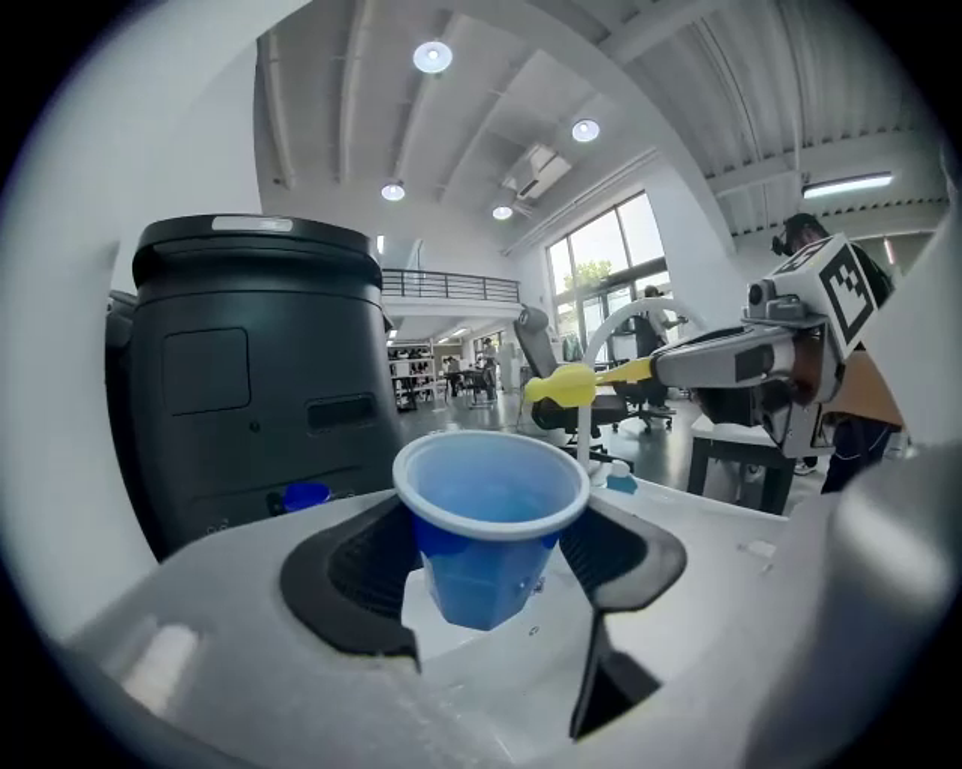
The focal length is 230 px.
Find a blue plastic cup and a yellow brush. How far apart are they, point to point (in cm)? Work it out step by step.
Blue plastic cup: pixel (492, 500), depth ≈ 11.4 cm
Yellow brush: pixel (573, 383), depth ≈ 16.6 cm
Difference in the image plane ≈ 8.9 cm
Depth difference = 16.6 - 11.4 = 5.2 cm
Total distance = √(difference in the image plane² + depth difference²) = √(8.9² + 5.2²) = 10.3 cm
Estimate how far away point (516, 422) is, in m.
2.97
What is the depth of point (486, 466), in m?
0.12
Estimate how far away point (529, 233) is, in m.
5.33
